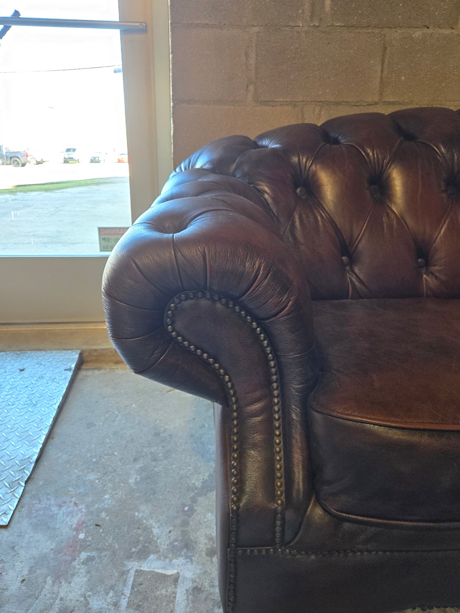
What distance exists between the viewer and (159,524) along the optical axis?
3.45ft

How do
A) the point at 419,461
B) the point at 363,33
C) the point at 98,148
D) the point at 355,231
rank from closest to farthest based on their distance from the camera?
the point at 419,461
the point at 355,231
the point at 363,33
the point at 98,148

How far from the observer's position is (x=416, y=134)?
1260mm

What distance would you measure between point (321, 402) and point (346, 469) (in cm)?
11

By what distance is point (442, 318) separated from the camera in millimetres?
927

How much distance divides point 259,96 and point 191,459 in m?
1.20

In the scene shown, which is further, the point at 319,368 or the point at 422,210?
the point at 422,210

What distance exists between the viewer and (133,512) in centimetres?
108

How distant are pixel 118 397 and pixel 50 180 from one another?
0.92 metres

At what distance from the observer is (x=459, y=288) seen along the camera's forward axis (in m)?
1.19

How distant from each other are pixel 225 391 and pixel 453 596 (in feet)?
1.81

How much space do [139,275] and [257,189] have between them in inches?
24.7

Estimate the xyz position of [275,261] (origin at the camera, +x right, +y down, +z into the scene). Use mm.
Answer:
(64, -63, 633)

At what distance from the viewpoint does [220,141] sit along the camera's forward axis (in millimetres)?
1288

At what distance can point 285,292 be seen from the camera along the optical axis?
641 millimetres

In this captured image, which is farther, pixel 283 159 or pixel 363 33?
pixel 363 33

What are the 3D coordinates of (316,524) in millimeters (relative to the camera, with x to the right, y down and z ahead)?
(139, 352, 727)

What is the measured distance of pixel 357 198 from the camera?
1.20m

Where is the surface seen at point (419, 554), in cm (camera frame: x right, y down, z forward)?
(32, 42, 76)

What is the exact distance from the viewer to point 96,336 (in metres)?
1.88

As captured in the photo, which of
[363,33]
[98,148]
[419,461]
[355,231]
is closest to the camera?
[419,461]

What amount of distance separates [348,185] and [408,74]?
2.15 feet

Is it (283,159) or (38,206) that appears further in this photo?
(38,206)
